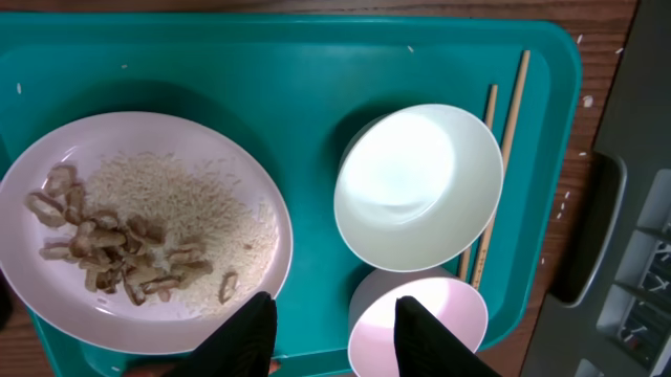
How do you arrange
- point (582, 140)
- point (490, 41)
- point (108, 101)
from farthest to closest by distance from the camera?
point (582, 140) > point (490, 41) > point (108, 101)

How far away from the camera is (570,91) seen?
0.26 m

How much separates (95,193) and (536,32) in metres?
0.32

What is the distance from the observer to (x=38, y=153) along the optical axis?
0.20m

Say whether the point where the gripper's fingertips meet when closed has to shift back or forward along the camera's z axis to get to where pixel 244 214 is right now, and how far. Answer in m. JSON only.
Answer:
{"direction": "forward", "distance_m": 0.158}

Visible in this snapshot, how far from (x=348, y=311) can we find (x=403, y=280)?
0.08 meters

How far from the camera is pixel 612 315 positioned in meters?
0.29

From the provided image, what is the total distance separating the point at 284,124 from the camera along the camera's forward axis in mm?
241

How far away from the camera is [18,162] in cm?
19.7

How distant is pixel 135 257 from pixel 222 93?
0.13m

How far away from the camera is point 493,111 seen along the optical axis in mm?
265

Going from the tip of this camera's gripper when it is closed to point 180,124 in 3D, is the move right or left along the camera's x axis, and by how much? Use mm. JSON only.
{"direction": "left", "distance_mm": 98}

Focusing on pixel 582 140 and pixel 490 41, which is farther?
pixel 582 140

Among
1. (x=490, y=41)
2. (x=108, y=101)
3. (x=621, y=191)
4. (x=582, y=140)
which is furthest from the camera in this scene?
(x=582, y=140)

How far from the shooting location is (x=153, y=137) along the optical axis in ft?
0.73

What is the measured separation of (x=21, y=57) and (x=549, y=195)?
388mm

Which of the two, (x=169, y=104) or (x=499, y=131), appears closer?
(x=169, y=104)

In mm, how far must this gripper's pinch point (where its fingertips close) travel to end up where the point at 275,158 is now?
169

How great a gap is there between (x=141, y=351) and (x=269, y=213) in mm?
145

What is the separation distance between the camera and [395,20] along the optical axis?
0.715 ft

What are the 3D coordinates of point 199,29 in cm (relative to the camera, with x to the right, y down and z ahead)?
(-8.2, -9.6, 20.3)

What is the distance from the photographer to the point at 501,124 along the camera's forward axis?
0.27 metres

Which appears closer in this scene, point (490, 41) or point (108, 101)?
point (108, 101)

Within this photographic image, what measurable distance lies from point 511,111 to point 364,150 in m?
0.12

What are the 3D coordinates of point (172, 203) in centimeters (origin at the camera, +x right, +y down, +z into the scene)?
(-11.2, 1.0, 23.2)

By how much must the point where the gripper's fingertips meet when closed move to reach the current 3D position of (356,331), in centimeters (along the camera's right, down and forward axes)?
(1.8, 9.0, 19.9)

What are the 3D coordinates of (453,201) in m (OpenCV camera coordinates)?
(0.092, 0.010, 0.270)
